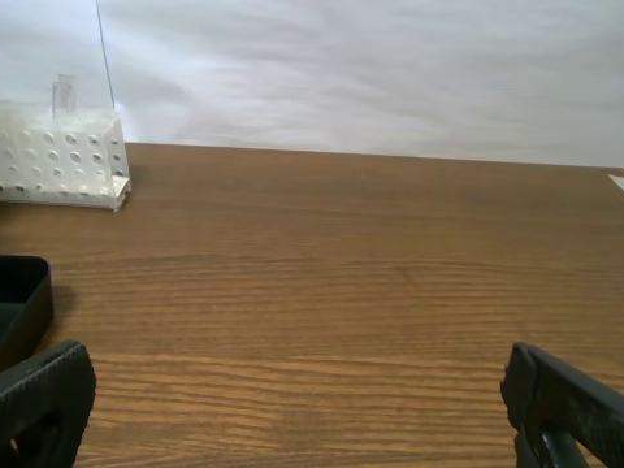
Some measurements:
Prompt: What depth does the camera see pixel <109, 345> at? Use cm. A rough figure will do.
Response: 31 cm

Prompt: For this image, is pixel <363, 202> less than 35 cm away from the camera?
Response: no

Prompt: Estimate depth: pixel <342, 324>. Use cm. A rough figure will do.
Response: 35 cm

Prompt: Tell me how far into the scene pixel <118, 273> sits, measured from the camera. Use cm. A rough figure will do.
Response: 37 cm

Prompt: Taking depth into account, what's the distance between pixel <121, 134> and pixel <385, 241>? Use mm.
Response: 304 mm

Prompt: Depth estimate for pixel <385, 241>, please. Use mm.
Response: 454 mm

